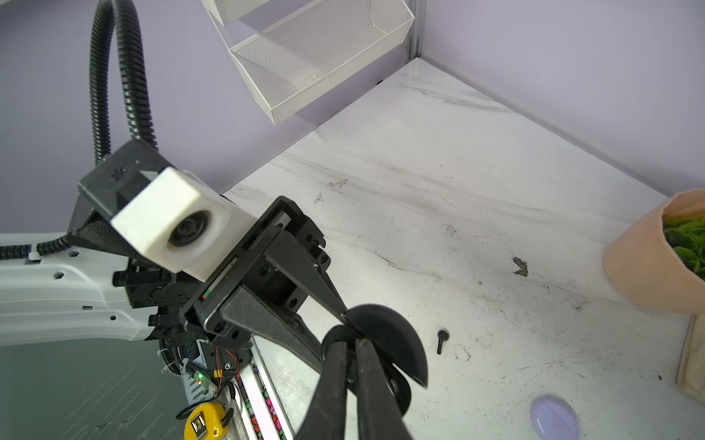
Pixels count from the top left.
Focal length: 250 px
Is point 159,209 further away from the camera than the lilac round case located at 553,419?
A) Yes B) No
B
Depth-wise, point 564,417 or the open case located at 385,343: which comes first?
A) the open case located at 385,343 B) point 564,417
A
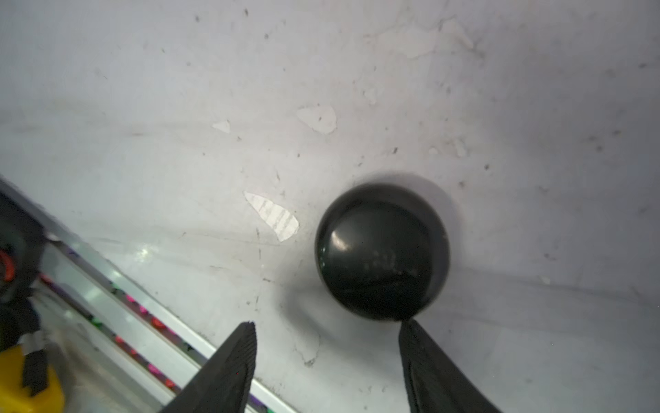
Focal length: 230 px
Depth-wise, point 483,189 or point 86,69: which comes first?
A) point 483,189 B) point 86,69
A
